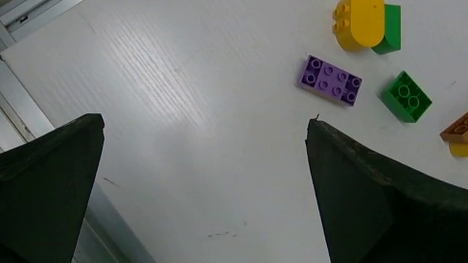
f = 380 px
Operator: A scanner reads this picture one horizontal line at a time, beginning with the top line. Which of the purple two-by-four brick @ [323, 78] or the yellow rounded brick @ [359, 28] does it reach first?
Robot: the yellow rounded brick
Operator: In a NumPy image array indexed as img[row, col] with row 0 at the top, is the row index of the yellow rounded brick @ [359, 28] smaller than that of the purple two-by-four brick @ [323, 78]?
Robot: yes
